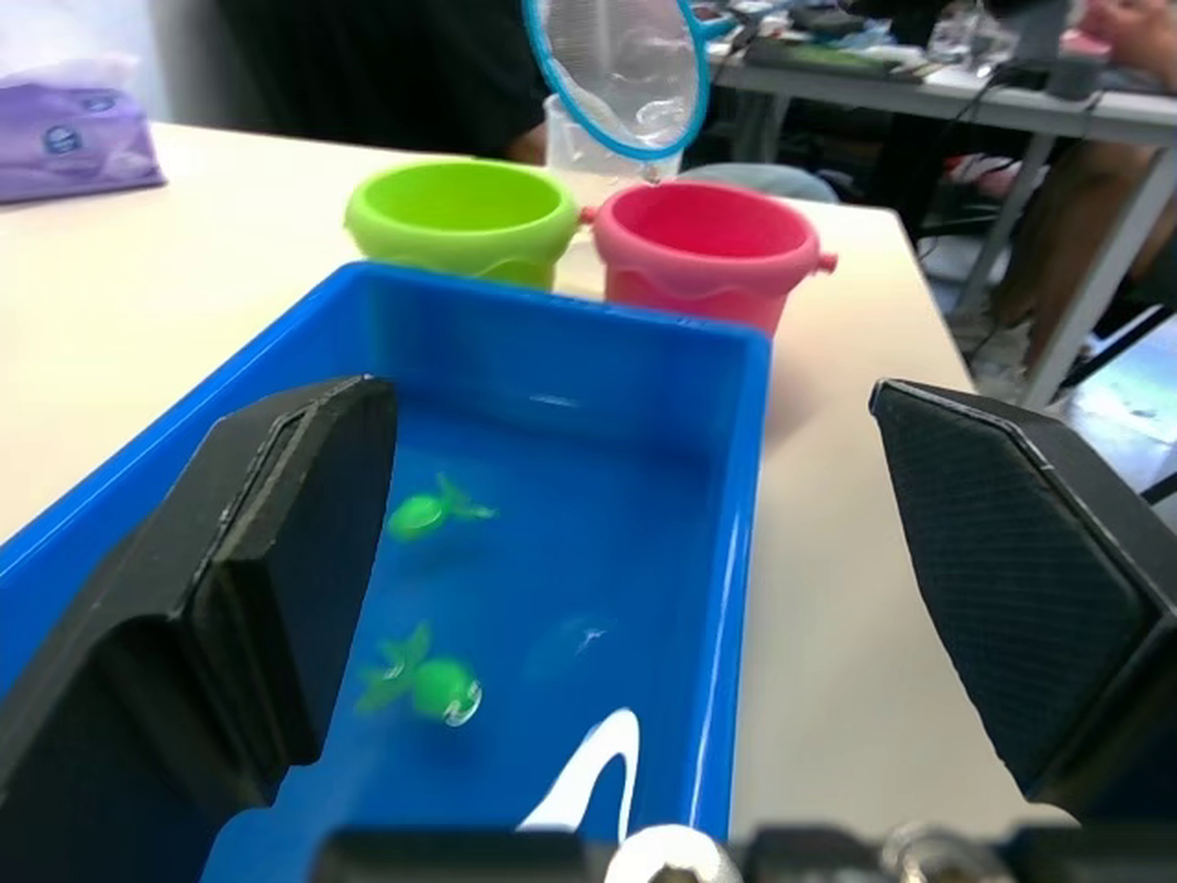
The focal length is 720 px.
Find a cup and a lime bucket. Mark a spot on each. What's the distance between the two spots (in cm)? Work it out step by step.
Cup: at (725, 262), depth: about 34.3 cm
Lime bucket: at (512, 230), depth: about 34.8 cm
Gap across the image: about 10.4 cm
Depth gap = 34.8 - 34.3 = 0.5 cm
Distance = sqrt(gap across the image^2 + depth gap^2) = sqrt(10.4^2 + 0.5^2) = 10.4 cm
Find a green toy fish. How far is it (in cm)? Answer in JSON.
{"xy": [447, 694], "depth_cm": 21.4}
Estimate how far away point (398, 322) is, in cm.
33.8
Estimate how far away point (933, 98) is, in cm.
109.8
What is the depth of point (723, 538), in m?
0.210
